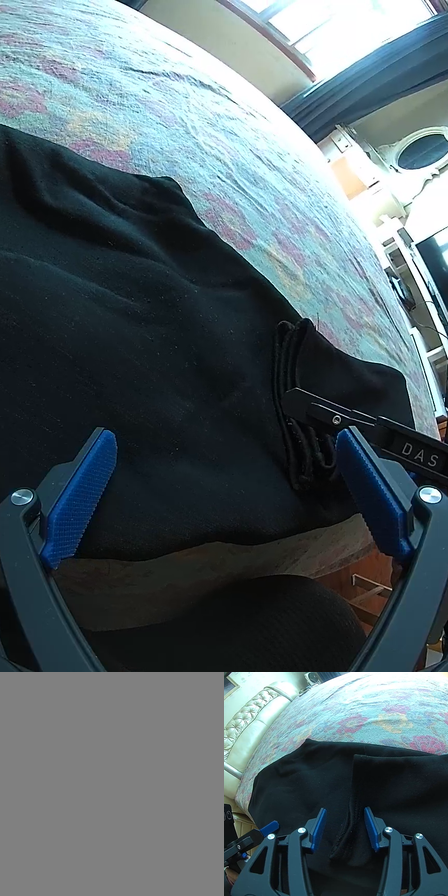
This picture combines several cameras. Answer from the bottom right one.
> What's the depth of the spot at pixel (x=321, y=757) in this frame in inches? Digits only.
8.1
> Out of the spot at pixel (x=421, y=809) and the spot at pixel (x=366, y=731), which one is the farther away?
spot at pixel (x=366, y=731)
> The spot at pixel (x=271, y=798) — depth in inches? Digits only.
9.3
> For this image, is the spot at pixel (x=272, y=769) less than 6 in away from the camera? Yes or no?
No
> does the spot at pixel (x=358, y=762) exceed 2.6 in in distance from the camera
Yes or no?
Yes
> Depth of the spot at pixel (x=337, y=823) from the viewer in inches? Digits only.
5.6
